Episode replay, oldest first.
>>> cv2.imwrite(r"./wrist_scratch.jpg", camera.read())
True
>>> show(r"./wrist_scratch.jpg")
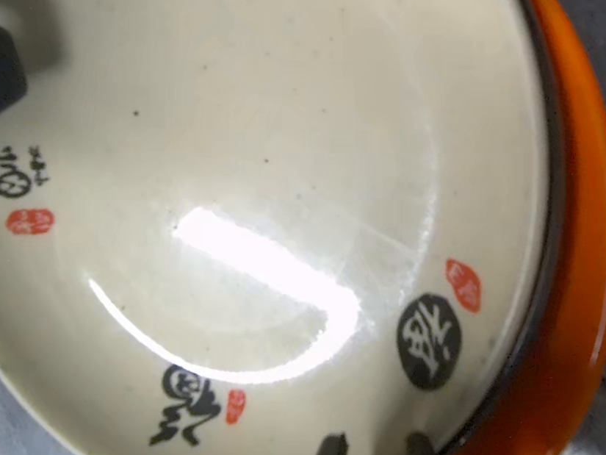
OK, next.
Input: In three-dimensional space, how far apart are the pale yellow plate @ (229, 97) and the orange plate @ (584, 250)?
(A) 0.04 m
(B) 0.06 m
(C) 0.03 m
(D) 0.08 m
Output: (D) 0.08 m
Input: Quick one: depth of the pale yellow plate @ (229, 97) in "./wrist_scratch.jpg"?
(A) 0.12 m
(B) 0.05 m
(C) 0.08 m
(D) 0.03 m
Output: (A) 0.12 m
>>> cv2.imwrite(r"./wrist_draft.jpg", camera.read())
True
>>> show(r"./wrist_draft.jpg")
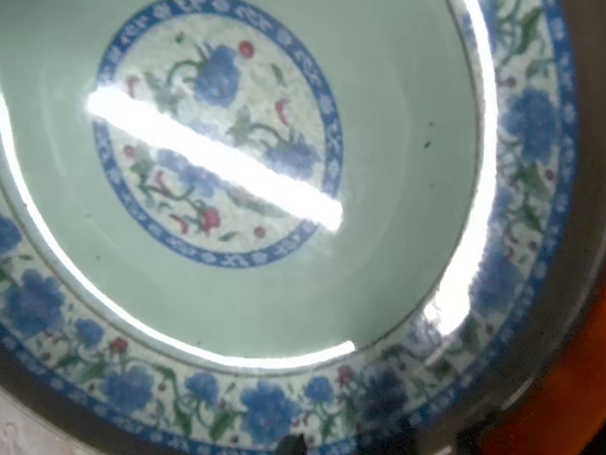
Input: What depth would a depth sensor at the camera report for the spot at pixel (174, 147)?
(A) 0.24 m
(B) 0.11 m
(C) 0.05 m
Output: (B) 0.11 m
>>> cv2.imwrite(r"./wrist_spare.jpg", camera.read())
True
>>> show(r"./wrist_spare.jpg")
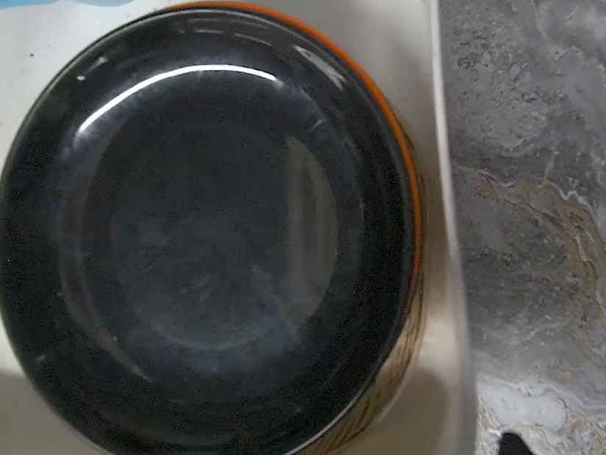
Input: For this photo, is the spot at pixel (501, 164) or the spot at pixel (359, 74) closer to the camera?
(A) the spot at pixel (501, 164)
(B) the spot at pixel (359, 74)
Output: (B) the spot at pixel (359, 74)
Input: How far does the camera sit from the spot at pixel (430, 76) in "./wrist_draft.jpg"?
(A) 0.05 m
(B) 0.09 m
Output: (B) 0.09 m
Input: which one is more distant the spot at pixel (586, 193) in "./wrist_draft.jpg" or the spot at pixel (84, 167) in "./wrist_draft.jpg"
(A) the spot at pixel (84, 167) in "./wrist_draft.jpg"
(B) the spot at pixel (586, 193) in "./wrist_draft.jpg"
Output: (A) the spot at pixel (84, 167) in "./wrist_draft.jpg"
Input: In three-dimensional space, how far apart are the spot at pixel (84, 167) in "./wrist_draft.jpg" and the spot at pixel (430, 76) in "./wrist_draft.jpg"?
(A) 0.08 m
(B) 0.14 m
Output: (A) 0.08 m
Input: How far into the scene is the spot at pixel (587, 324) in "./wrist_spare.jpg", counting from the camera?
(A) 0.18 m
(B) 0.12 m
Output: (A) 0.18 m
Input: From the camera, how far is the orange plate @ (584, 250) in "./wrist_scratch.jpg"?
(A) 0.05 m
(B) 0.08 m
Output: (B) 0.08 m
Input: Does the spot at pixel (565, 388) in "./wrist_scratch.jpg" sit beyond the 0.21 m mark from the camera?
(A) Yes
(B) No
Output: (B) No
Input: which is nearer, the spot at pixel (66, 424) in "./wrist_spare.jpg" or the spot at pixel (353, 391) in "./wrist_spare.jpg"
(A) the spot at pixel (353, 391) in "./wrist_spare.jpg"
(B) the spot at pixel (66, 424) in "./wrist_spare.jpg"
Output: (A) the spot at pixel (353, 391) in "./wrist_spare.jpg"
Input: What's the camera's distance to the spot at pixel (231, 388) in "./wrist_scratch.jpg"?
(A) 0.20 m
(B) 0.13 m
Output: (B) 0.13 m
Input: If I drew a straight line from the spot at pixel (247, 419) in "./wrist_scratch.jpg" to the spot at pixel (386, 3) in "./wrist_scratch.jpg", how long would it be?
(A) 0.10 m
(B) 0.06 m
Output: (A) 0.10 m
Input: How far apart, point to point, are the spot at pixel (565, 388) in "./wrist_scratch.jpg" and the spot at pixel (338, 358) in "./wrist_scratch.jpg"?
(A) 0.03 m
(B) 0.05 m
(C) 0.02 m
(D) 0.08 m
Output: (B) 0.05 m
